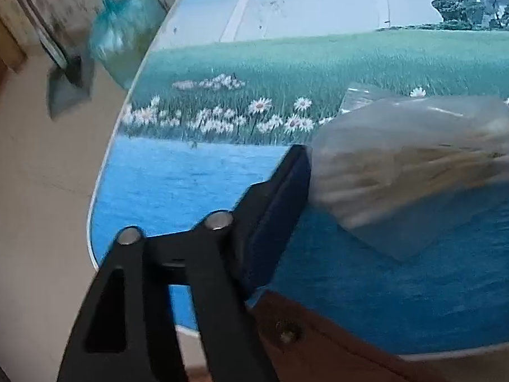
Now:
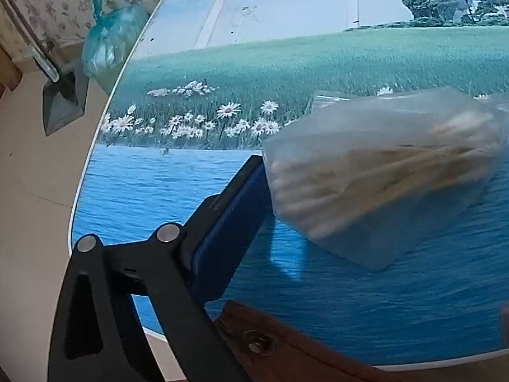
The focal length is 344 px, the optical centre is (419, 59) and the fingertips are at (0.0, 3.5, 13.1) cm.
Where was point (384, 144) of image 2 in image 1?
[426, 142]
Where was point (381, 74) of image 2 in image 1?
[413, 74]
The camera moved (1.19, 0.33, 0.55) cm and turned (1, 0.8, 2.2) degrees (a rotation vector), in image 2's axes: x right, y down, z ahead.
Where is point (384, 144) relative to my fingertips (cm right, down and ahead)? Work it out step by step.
Match in image 1: (426, 142)
Lens distortion: small
Without the rotation = (426, 142) rotated by (-1, -0.8, -2.2) degrees = (425, 148)
Shift in x = 425 − 384 = 41 px
Pixels from centre = 425 − 419 = 6 px
Depth = (focal length × move right − pixels from centre × move ahead) / shift = (344 × 1.19 − 6 × 0.55) / 41 = (409.36 − 3.3) / 41 = 406.06 / 41 = 9.9 cm
Right of the camera = (x − centre x) × depth / focal length = (384 − 419) × 9.9 / 344 = -1.0 cm
Down from the camera = (y − centre y) × depth / focal length = (144 − 59) × 9.9 / 344 = 2.4 cm
Offset = (right, down, depth) − fingertips = (-1.0, 2.4, 9.9) − (0.0, 3.5, 13.1) = (-1.0, -1.1, -3.2) cm
Between the fingers? maybe
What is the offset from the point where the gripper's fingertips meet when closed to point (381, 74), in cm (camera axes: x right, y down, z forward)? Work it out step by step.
Match in image 1: (413, 74)
Lens distortion: small
Without the rotation = (413, 74) rotated by (-1, -0.8, -2.2) degrees = (409, 80)
Shift in x = 409 − 381 = 28 px
Pixels from centre = 409 − 419 = -10 px
Depth = (focal length × move right − pixels from centre × move ahead) / shift = (344 × 1.19 − (-10) × 0.55) / 28 = (409.36 − (-5.5)) / 28 = 414.86 / 28 = 14.8 cm
Right of the camera = (x − centre x) × depth / focal length = (381 − 419) × 14.8 / 344 = -1.6 cm
Down from the camera = (y − centre y) × depth / focal length = (74 − 59) × 14.8 / 344 = 0.6 cm
Offset = (right, down, depth) − fingertips = (-1.6, 0.6, 14.8) − (0.0, 3.5, 13.1) = (-1.6, -2.9, 1.7) cm
Between the fingers? no
